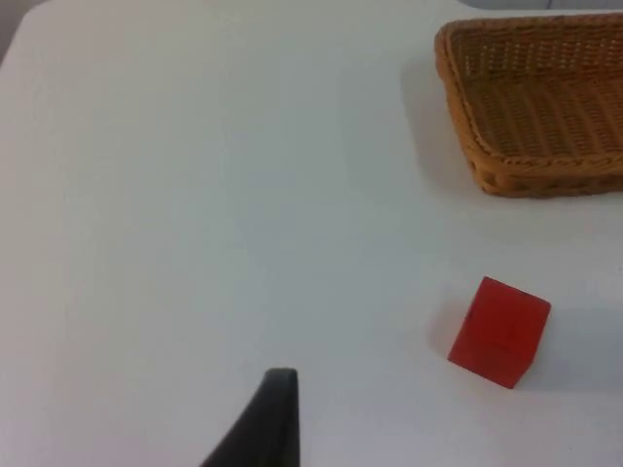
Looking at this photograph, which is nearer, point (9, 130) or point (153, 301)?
point (153, 301)

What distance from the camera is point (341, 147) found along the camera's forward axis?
1.844ft

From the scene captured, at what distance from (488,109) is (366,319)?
254 millimetres

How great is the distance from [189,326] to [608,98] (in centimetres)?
45.0

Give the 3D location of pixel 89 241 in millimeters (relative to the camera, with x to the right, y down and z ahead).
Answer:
(-187, -2, 496)

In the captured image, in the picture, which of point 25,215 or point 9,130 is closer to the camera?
point 25,215

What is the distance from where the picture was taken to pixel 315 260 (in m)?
0.487

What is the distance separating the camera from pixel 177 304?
46.2 cm

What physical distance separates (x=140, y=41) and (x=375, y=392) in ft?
1.518

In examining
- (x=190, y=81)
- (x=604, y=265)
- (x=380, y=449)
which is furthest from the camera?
(x=190, y=81)

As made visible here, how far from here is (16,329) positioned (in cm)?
44.7

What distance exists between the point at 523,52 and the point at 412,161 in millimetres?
159

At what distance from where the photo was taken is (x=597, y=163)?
0.461 m

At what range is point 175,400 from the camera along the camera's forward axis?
0.417 m

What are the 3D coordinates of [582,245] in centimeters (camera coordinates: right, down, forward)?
(22.0, 0.1, 49.6)

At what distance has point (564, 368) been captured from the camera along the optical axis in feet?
1.422

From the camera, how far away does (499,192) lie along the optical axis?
1.691 feet
